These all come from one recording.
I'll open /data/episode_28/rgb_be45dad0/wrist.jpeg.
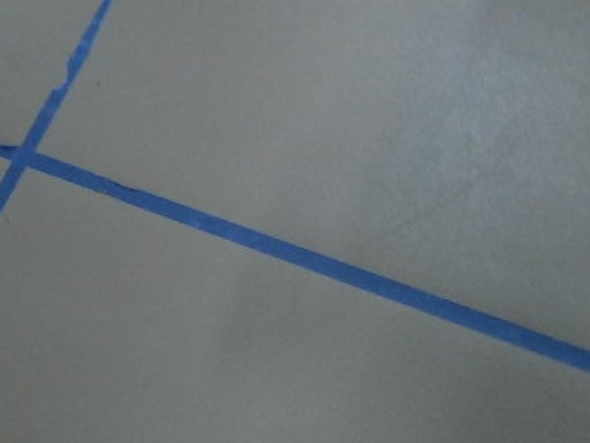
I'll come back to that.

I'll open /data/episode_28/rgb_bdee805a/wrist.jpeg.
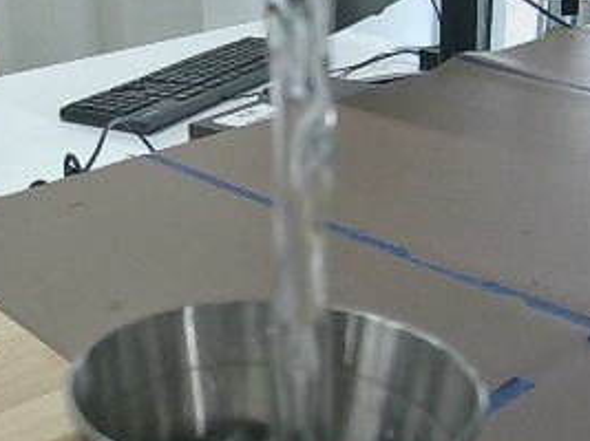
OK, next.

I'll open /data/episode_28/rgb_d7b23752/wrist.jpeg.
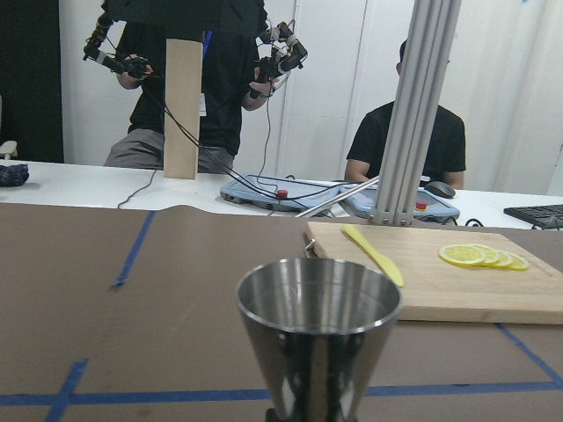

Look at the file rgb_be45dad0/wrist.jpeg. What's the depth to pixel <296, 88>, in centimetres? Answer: It's 38.9 cm away.
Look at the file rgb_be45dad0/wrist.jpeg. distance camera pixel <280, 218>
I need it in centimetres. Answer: 36.3 cm, roughly.
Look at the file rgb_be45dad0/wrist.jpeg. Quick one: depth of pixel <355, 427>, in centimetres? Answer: Close to 32.6 cm.
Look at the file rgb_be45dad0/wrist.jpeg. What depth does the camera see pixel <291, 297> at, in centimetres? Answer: It's about 34.9 cm away.
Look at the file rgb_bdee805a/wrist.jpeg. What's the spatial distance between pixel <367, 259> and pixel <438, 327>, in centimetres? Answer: My estimate is 9.2 cm.
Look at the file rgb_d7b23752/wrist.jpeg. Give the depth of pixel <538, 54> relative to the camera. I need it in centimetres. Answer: About 225.7 cm.
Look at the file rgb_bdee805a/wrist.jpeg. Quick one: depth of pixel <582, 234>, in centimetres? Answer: 66.8 cm or so.
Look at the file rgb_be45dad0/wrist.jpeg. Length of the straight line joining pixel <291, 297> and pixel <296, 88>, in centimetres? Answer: It's about 12.3 cm.
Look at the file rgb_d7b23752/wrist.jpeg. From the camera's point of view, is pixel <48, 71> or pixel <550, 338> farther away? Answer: Pixel <48, 71>, it's more distant.
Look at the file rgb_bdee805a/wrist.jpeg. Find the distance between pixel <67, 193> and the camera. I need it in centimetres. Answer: Around 73.9 cm.
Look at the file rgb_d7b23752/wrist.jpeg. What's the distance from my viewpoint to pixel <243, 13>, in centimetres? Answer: Somewhere near 111.9 cm.
